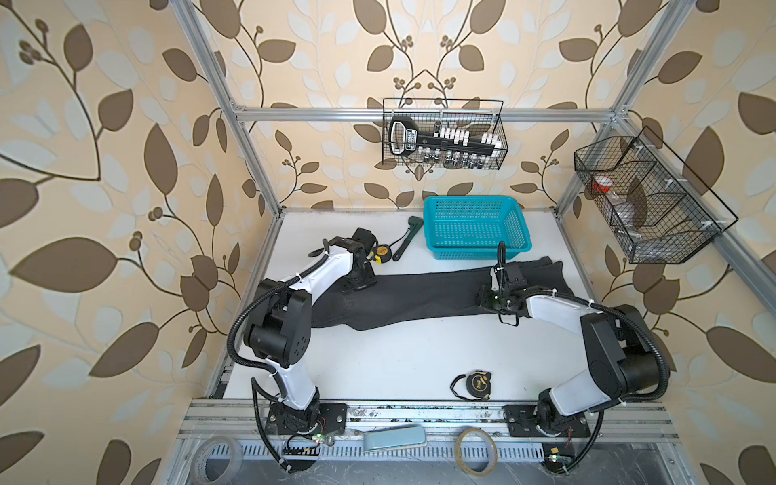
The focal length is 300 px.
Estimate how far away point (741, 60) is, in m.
0.607
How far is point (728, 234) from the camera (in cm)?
60.7
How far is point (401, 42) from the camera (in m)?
0.797
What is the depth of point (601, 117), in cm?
93.4
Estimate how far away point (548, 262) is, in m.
1.051
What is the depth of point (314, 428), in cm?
73.0
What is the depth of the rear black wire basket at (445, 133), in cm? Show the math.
Edges: (445, 99), (445, 167)
Actual size ≈ 21.4 cm
Size in pixels = 167 - 99 = 68 px
Depth = focal length * actual size / size in pixels = 300 * 21.4 / 68 = 94.4 cm
